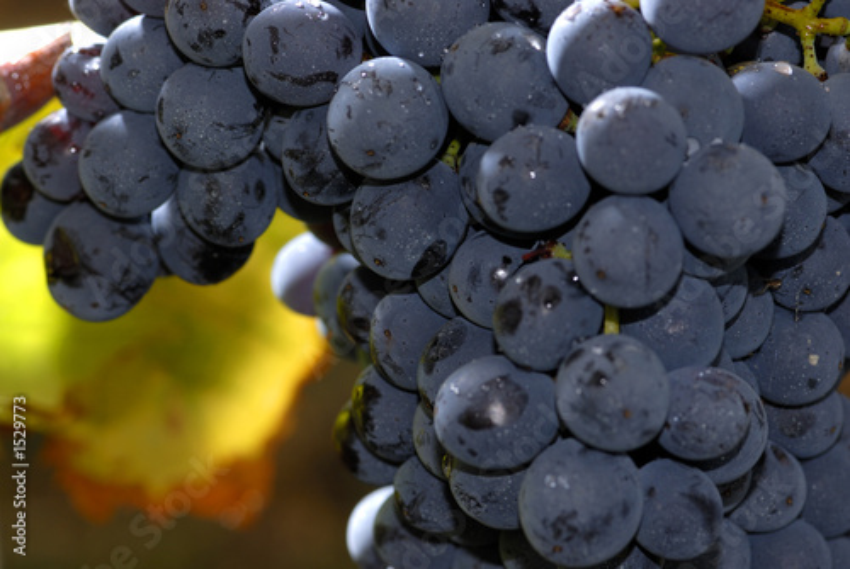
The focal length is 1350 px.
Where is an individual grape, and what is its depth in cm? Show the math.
Location: (500, 89)
Edges: (449, 51), (563, 116)
Size in the image = sqrt((563 - 449)^2 + (116 - 51)^2) = 131 px
True size ≈ 1.4 cm
Depth = focal length * true size / size in the image = 1350 * 1.4 / 131 = 14.4 cm
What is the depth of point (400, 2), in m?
0.155
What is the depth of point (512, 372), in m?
0.148
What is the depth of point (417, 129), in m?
0.152
